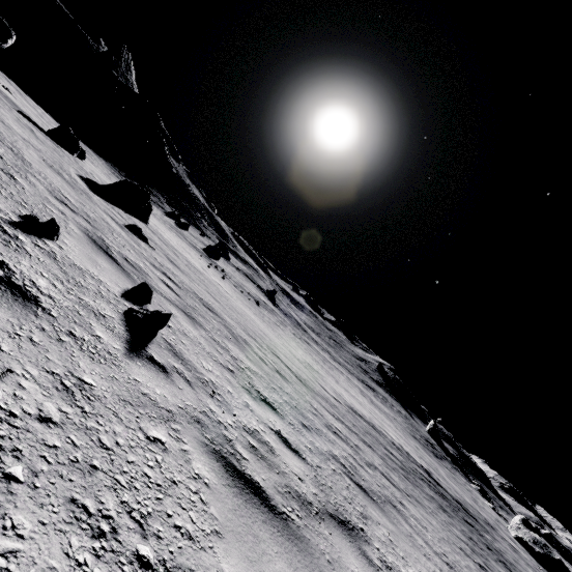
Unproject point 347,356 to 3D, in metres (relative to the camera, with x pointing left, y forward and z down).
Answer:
(-14.90, 79.52, 16.85)

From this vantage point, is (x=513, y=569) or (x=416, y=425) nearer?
(x=513, y=569)

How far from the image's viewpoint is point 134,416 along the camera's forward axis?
2296 mm

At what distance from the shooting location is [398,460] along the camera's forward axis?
1514 centimetres

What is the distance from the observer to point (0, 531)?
1.15 metres

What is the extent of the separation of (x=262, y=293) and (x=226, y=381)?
139 feet

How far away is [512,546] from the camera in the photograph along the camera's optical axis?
76.6ft

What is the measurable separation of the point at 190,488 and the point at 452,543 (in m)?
10.1

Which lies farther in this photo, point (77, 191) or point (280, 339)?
point (280, 339)

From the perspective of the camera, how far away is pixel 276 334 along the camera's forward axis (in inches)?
780

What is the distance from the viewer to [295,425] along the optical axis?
234 inches

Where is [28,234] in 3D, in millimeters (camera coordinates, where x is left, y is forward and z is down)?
(2525, 3386, -512)

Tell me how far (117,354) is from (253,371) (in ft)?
14.0

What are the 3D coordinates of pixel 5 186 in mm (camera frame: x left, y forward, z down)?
(3324, 4078, -1199)

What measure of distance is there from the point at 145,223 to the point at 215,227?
54977 millimetres

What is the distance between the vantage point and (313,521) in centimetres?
320

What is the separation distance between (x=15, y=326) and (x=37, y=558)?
136 cm

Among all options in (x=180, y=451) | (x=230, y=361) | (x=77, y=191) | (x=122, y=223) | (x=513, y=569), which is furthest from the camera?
(x=513, y=569)

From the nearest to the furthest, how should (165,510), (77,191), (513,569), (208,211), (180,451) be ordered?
(165,510), (180,451), (77,191), (513,569), (208,211)

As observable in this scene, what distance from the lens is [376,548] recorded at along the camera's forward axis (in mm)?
4007

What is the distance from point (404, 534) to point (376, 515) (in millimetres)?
1007

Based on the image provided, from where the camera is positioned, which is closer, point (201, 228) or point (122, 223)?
point (122, 223)

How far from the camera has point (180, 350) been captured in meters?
4.23
